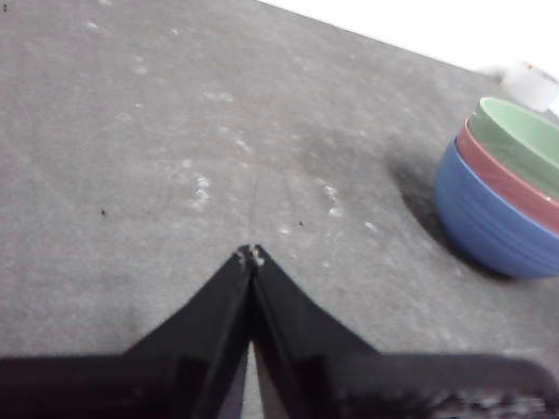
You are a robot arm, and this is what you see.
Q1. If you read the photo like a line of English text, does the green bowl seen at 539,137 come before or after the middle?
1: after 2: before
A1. 1

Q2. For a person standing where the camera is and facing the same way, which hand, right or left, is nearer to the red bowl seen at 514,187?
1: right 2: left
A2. 1

